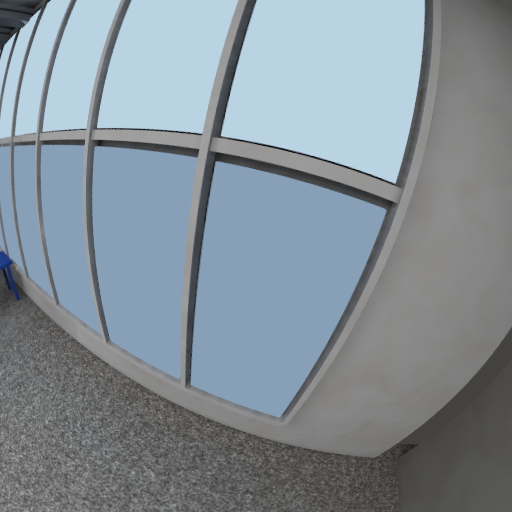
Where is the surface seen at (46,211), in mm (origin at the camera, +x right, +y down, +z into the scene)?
(-1728, -367, 1373)

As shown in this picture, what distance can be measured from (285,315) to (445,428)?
6.476 feet

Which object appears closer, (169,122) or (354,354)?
(169,122)

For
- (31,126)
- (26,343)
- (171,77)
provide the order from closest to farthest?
1. (171,77)
2. (31,126)
3. (26,343)

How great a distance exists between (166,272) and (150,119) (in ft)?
2.583

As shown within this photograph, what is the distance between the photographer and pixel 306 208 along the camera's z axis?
2.912ft

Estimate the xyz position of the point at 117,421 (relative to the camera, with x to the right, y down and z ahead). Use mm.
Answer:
(-1273, 1522, 1520)

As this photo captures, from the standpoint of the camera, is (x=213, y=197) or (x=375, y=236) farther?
(x=213, y=197)

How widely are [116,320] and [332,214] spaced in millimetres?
1636

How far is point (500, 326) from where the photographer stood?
2.738 feet

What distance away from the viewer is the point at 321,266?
957 millimetres

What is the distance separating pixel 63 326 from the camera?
214.2 centimetres

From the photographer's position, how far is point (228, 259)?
106.1 centimetres

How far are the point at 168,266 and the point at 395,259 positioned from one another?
1.109 m

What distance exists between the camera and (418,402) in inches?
46.51

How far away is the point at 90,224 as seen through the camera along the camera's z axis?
125.0cm

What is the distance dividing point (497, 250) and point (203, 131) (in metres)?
1.506

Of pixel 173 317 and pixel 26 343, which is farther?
pixel 26 343

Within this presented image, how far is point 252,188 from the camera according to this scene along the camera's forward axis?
0.914 m

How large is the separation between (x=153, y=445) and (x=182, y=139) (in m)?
2.295

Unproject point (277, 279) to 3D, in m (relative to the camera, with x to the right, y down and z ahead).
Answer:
(0.095, 0.104, 1.033)

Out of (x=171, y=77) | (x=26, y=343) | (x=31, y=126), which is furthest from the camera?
(x=26, y=343)

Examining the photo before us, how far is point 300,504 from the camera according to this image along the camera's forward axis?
1155mm
